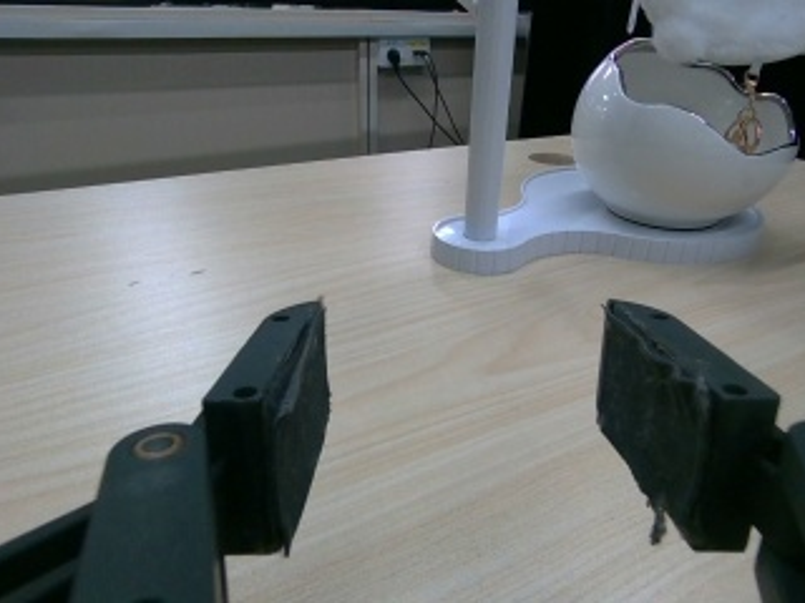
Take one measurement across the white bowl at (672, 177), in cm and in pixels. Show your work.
Real span ≈ 12.3 cm
Edges: (579, 96), (766, 189)
Span in the image = √((766 − 579)² + (189 − 96)²) = 209 px
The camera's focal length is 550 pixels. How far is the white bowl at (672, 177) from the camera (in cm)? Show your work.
Depth = focal length × real span ÷ span in the image = 550 × 12.3 ÷ 209 = 32.4 cm
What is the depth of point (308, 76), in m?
1.48
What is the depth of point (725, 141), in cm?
29.3
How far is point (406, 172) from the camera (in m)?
0.49
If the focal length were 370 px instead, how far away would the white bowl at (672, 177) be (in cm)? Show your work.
Depth = focal length × real span ÷ span in the image = 370 × 12.3 ÷ 209 = 21.8 cm
